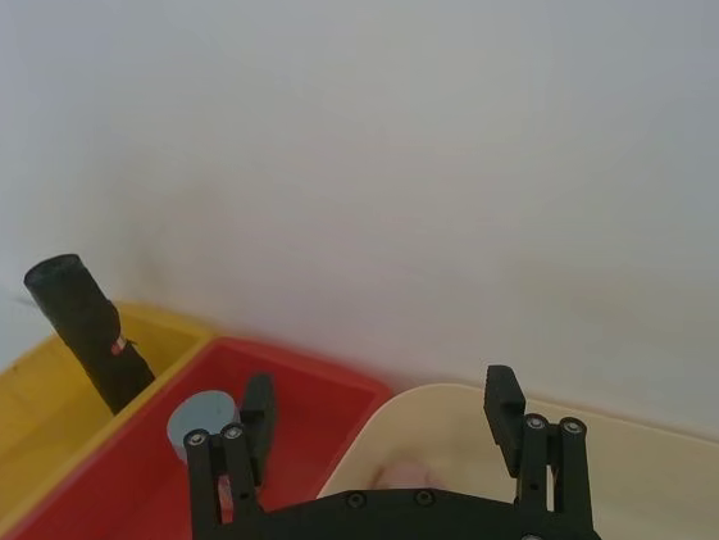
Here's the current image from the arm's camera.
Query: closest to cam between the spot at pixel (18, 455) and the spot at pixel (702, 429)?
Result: The spot at pixel (702, 429) is nearer.
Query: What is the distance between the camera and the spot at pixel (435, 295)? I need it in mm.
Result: I'd estimate 333 mm.
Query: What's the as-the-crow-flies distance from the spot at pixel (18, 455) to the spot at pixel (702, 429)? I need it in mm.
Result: I'd say 533 mm.
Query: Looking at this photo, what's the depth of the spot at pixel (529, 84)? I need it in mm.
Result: The camera is 222 mm from the spot at pixel (529, 84).
